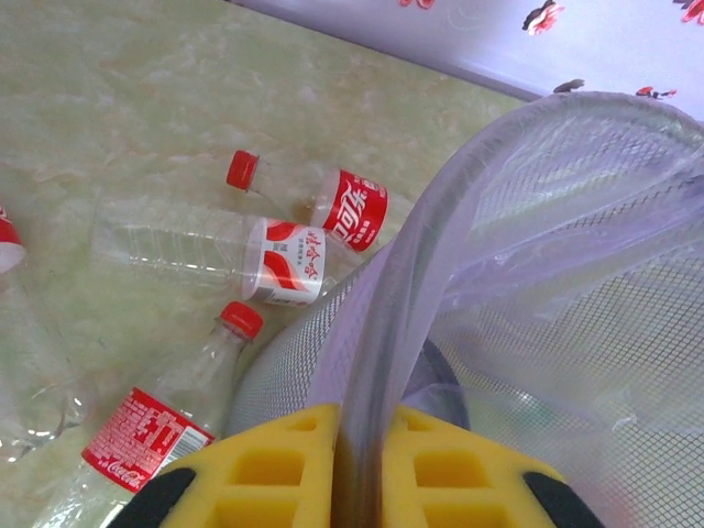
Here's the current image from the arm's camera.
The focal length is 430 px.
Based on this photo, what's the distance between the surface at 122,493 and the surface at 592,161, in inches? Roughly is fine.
13 in

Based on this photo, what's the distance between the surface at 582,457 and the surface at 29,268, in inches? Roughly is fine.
15 in

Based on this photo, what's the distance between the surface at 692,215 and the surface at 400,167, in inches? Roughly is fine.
12 in

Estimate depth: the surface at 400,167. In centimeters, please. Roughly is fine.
46 cm

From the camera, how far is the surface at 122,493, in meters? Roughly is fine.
0.28 m

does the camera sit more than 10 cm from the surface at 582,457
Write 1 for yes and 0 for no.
1

